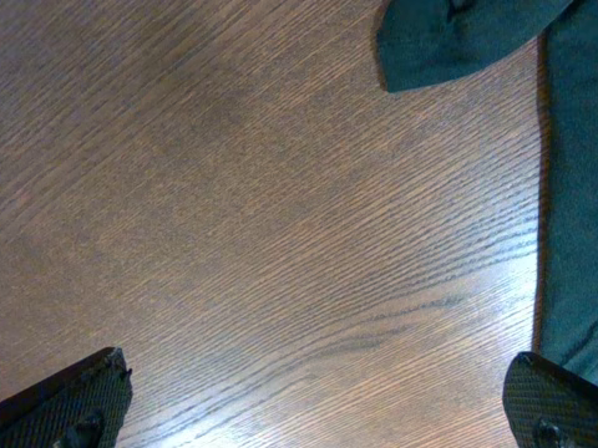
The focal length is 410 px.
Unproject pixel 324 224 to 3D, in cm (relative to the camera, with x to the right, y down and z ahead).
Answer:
(1.4, 0.0, 21.6)

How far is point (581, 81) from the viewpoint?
0.588 ft

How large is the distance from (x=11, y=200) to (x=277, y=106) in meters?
0.16

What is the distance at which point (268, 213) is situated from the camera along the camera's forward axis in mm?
218

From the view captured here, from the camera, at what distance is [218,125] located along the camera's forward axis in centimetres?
20.9

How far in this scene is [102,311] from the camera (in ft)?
0.81

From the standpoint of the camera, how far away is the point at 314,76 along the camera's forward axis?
0.643 ft

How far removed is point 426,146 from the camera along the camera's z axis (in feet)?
0.65

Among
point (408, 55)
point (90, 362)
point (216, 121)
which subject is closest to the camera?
point (90, 362)

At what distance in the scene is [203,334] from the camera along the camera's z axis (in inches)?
9.59

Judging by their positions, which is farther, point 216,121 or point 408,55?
point 216,121

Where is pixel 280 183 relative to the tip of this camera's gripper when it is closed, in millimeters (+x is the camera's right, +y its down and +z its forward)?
(-13, -56, 118)

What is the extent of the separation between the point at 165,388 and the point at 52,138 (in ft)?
0.53

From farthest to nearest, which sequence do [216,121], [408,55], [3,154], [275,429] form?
[275,429] > [3,154] > [216,121] > [408,55]

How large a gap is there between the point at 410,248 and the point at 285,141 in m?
0.09

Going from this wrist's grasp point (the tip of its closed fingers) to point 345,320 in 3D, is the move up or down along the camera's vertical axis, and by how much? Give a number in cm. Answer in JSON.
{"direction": "down", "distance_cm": 2.0}

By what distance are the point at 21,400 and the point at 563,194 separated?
0.22 metres

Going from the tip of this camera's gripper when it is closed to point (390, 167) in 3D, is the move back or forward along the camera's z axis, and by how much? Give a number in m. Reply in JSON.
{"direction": "forward", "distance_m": 0.108}

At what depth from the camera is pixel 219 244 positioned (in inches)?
8.92

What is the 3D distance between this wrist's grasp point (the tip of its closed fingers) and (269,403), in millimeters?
175

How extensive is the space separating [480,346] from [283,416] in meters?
0.13

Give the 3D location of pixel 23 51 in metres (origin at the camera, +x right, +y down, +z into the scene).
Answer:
(-0.142, -0.089, 0.212)

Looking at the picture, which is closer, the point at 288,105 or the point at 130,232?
the point at 288,105

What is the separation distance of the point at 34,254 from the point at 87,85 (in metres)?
0.11

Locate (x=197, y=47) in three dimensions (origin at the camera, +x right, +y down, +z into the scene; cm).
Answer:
(-5.0, -8.7, 20.0)

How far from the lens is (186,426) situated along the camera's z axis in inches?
10.39

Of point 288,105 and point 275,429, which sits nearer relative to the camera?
point 288,105
